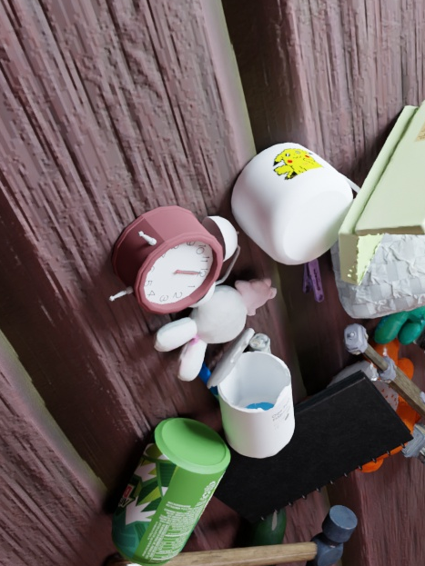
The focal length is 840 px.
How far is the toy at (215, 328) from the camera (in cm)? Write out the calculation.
Edge pixels: (270, 280), (178, 374)
True span ≈ 12.4 cm
Apparent span = sqrt((270 - 178)^2 + (374 - 280)^2) = 132 px
Distance from the camera = focal length * true span / apparent span = 840 * 12.4 / 132 = 78.9 cm
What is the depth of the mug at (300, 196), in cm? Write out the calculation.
Edge pixels: (244, 166), (336, 241)
True span ≈ 10.5 cm
Apparent span = sqrt((336 - 244)^2 + (241 - 166)^2) = 119 px
Distance from the camera = focal length * true span / apparent span = 840 * 10.5 / 119 = 74.1 cm
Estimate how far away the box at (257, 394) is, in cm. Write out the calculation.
Edge pixels: (244, 331), (280, 451)
True span ≈ 12.7 cm
Apparent span = sqrt((280 - 244)^2 + (451 - 331)^2) = 125 px
Distance from the camera = focal length * true span / apparent span = 840 * 12.7 / 125 = 85.3 cm
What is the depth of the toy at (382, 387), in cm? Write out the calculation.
Edge pixels: (355, 359), (389, 458)
True span ≈ 13.3 cm
Apparent span = sqrt((389 - 355)^2 + (458 - 359)^2) = 105 px
Distance from the camera = focal length * true span / apparent span = 840 * 13.3 / 105 = 106.4 cm
